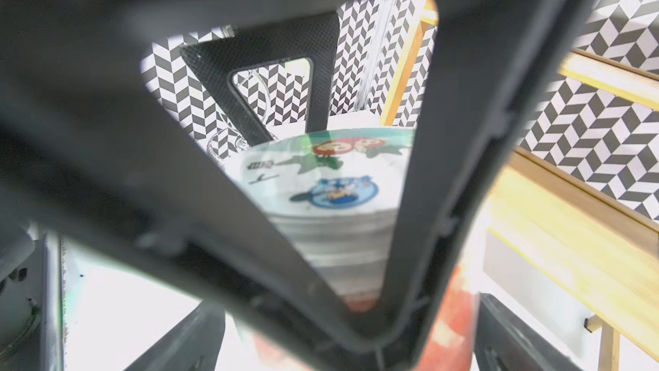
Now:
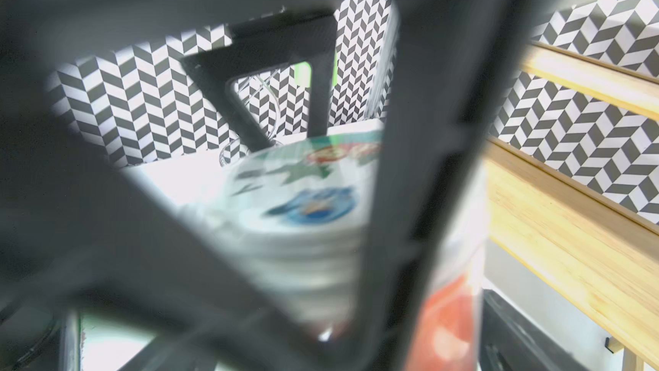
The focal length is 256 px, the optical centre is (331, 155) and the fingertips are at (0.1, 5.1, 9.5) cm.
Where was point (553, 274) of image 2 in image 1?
[541, 256]
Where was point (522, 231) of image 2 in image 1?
[512, 217]
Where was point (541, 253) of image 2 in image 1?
[530, 236]
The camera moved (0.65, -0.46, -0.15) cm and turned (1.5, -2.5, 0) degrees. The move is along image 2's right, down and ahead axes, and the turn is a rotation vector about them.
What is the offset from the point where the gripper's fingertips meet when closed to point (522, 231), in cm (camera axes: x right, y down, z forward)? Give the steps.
Same point in image 1: (512, 217)
Lens distortion: small
Without the rotation = (512, 217) rotated by (-1.5, 2.5, 0) degrees = (531, 226)
Disparity in x = 531 - 522 = 9 px, too small to triangulate
Depth by eye: about 25.7 cm
Right of the camera: about 19.1 cm
Down from the camera: about 7.1 cm
Offset = (right, down, depth) - fingertips = (19.1, 7.1, 25.7) - (0.1, 5.1, 9.5) = (19.0, 2.0, 16.2) cm
Would closing now pinch that exact spot? no
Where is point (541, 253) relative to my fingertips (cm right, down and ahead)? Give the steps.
Same point in image 1: (530, 236)
Lens distortion: small
Without the rotation = (530, 236) rotated by (-1.5, 2.5, 0) degrees = (550, 247)
Disparity in x = 550 - 541 = 9 px, too small to triangulate
Depth by eye: about 23.7 cm
Right of the camera: about 19.4 cm
Down from the camera: about 8.4 cm
Offset = (right, down, depth) - fingertips = (19.4, 8.4, 23.7) - (0.1, 5.1, 9.5) = (19.3, 3.3, 14.2) cm
Would closing now pinch that exact spot? no
